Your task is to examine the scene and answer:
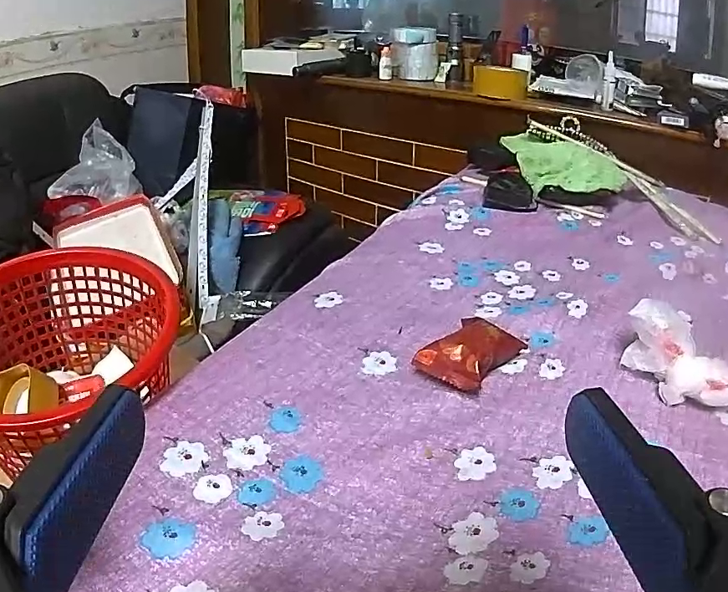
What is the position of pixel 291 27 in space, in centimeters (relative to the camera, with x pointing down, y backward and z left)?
(-71.9, -123.5, 19.6)

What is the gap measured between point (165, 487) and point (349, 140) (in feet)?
3.218

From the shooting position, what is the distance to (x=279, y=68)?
1.089 meters

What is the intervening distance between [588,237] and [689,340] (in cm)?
25.1

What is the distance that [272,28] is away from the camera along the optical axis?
1.194 m

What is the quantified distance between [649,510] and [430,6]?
3.940ft

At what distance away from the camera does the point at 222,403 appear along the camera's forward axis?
0.301 m

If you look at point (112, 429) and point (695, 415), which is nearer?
point (112, 429)

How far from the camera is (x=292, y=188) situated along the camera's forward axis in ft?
4.268

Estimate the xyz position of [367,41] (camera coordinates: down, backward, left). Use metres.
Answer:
(-0.606, -1.120, -0.010)

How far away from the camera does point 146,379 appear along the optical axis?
0.932 feet

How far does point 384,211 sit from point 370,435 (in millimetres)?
876

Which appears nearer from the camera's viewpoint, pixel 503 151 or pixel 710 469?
pixel 710 469

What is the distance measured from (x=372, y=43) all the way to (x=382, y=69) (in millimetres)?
131

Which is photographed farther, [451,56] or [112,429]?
[451,56]

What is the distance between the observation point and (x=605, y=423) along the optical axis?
93 millimetres

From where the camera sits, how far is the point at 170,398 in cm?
30.7

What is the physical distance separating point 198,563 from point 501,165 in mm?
595

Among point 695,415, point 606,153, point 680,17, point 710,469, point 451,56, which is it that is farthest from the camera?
point 451,56

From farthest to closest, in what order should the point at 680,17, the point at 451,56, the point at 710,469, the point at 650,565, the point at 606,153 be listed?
the point at 451,56, the point at 680,17, the point at 606,153, the point at 710,469, the point at 650,565

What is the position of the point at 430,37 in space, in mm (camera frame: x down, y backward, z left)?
(-545, -983, -145)

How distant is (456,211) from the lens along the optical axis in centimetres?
56.2

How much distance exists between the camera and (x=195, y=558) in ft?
0.696
